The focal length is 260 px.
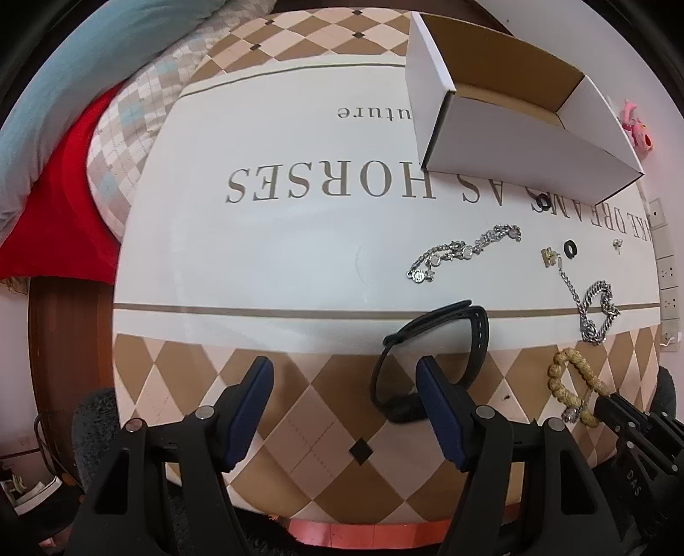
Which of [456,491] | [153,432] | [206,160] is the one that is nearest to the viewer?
[153,432]

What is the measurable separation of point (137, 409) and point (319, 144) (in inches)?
9.78

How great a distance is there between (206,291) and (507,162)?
0.216m

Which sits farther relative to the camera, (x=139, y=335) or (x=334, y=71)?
(x=334, y=71)

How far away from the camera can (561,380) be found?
0.435 feet

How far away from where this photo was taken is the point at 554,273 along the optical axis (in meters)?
0.143

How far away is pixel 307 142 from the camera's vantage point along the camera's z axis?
6.53 inches

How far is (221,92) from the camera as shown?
0.183 m

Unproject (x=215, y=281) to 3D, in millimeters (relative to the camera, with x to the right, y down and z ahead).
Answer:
(-83, -6, 155)

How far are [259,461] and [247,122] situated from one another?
0.830ft

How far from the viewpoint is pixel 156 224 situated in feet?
0.543

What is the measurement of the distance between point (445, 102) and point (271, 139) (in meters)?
0.128

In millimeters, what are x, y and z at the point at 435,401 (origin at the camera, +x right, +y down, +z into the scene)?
(35, 42, 88)

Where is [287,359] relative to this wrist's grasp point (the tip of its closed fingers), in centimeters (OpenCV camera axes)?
(-3.2, 0.5, 1.5)

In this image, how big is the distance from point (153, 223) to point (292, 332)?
5.83 inches

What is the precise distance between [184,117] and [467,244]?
27.7 cm

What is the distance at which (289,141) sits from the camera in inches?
6.57

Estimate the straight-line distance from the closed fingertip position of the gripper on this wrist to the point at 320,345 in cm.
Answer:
2.1

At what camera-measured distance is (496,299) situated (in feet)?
0.471

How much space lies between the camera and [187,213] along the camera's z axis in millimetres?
164

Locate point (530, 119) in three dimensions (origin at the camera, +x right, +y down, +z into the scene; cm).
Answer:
(10.0, -9.1, 9.1)

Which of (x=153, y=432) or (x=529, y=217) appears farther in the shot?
(x=529, y=217)

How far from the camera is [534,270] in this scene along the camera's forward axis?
14.4 cm

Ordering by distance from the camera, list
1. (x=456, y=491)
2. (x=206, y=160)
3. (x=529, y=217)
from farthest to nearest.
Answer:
(x=206, y=160) > (x=529, y=217) > (x=456, y=491)

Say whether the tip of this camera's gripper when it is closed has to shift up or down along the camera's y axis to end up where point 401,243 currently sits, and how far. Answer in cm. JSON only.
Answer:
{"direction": "up", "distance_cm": 6.3}

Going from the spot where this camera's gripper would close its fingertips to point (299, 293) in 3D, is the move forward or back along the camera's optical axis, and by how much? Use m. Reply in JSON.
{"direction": "forward", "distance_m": 0.020}

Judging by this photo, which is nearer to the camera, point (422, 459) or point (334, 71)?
point (422, 459)
